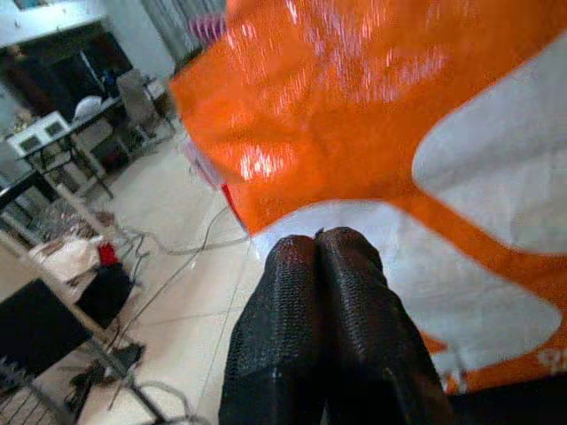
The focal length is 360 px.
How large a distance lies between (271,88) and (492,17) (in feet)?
0.36

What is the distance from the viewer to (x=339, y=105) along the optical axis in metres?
0.19

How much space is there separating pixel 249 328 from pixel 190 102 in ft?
0.79

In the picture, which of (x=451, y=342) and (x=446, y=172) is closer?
(x=446, y=172)

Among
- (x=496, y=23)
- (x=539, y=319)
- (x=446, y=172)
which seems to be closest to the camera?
(x=496, y=23)

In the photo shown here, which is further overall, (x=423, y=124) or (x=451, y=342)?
(x=451, y=342)

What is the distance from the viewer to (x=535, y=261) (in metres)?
0.21

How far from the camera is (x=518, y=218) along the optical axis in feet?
0.66

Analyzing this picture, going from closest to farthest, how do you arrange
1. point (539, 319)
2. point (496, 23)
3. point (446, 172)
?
point (496, 23) → point (446, 172) → point (539, 319)

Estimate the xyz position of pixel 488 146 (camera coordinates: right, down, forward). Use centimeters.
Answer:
(10.6, -3.1, 18.4)

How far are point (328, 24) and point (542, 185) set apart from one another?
140 millimetres

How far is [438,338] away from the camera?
0.26 metres

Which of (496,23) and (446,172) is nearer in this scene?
(496,23)

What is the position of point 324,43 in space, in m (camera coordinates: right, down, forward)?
(0.022, -0.083, 0.184)

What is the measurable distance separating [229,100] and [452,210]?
151 mm

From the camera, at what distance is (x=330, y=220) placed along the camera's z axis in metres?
0.23

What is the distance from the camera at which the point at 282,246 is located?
80mm

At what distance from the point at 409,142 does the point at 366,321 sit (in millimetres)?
152

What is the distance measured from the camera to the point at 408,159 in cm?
19.8

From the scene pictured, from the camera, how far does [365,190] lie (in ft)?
0.70

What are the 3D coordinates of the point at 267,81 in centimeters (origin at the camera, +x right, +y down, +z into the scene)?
(-0.8, -7.1, 20.4)

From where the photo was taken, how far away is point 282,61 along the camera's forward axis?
0.642 feet

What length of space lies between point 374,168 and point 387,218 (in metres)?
0.03
